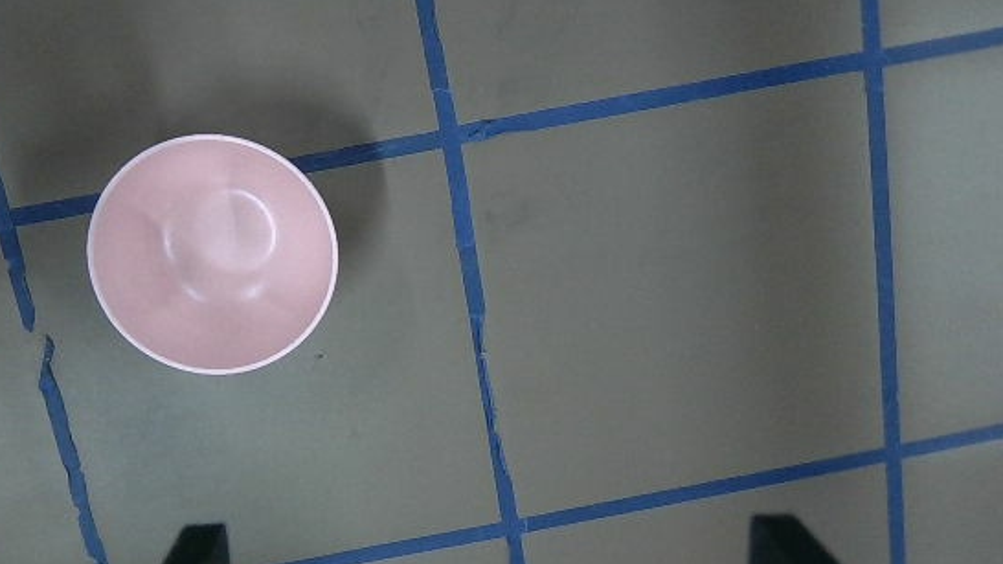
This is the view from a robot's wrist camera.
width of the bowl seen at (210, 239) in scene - 11.9 cm.
